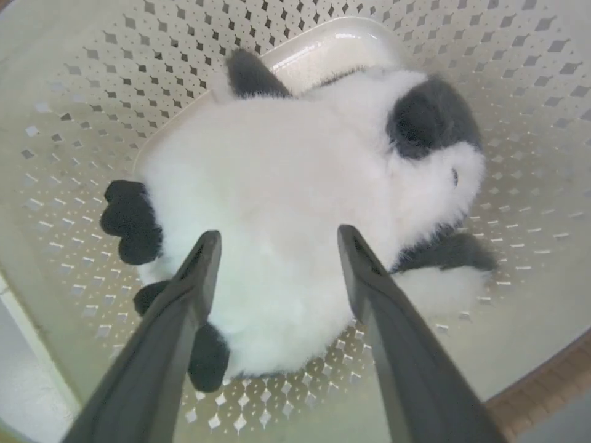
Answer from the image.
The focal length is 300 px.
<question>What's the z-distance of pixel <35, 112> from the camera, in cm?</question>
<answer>The camera is 14.3 centimeters from pixel <35, 112>.</answer>
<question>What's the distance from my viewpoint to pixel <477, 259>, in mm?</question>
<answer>I'd estimate 167 millimeters.</answer>
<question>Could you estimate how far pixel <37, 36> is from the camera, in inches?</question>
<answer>The camera is 4.9 inches from pixel <37, 36>.</answer>
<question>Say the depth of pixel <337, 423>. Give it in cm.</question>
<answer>It's 13.1 centimeters away.</answer>
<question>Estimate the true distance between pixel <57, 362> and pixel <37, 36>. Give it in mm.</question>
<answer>Best guess: 146 millimeters.</answer>
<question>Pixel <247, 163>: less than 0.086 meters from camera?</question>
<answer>No.</answer>
